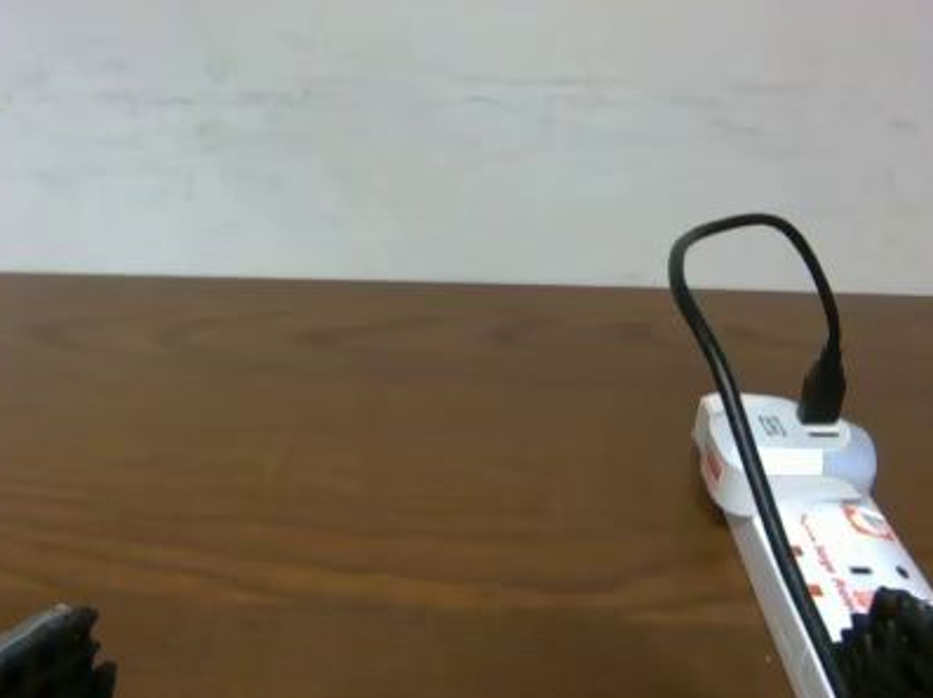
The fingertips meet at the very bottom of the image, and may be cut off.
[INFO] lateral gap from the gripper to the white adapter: 6.3in to the right
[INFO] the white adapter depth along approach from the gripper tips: 7.1in
